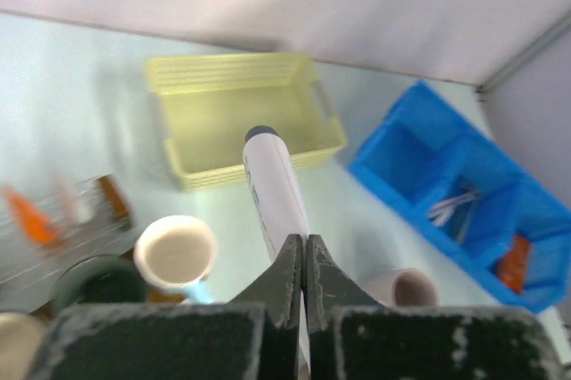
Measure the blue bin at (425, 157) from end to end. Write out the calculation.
Physical size ≈ 46.2 cm
Edges: (381, 123), (567, 284)
Apparent size = √((567 − 381)² + (284 − 123)²) = 246 px
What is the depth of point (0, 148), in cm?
49.5
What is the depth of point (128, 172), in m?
0.55
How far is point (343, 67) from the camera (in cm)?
82.4
